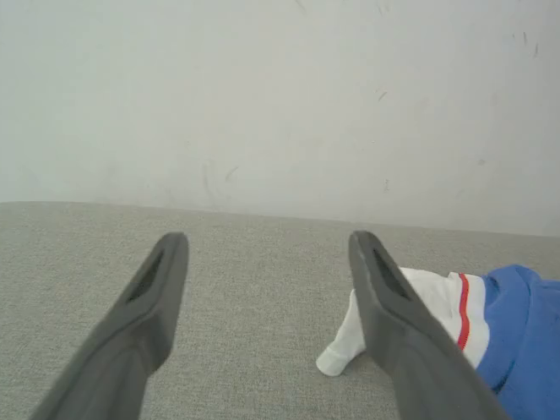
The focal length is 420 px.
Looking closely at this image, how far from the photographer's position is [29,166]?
0.623 meters

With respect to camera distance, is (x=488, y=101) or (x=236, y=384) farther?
(x=488, y=101)

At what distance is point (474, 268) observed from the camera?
39.3 centimetres

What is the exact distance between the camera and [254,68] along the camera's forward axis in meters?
0.530

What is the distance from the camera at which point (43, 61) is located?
0.541 metres

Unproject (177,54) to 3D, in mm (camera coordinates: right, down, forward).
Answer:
(-131, -198, 527)

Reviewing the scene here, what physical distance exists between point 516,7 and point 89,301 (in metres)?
0.544

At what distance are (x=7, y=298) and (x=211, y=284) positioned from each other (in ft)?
0.510

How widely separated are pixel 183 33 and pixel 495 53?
15.24 inches

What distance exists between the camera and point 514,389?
0.213 metres

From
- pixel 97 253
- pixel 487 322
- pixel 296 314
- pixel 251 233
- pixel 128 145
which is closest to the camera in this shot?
pixel 487 322

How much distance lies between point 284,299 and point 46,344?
0.167m

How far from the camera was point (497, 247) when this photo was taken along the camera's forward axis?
17.18 inches

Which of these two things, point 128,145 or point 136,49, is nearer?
point 136,49

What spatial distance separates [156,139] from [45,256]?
255 millimetres

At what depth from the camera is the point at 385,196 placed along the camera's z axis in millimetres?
609

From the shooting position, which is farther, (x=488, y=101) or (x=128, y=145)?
(x=128, y=145)

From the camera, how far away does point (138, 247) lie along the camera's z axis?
1.302ft

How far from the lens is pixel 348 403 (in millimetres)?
250

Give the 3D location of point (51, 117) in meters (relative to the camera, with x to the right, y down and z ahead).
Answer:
(-0.320, -0.130, 0.581)

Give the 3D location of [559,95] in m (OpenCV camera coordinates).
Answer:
(0.359, -0.146, 0.520)

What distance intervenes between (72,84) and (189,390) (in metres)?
0.468

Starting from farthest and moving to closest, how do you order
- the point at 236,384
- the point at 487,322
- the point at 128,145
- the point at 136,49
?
the point at 128,145, the point at 136,49, the point at 236,384, the point at 487,322
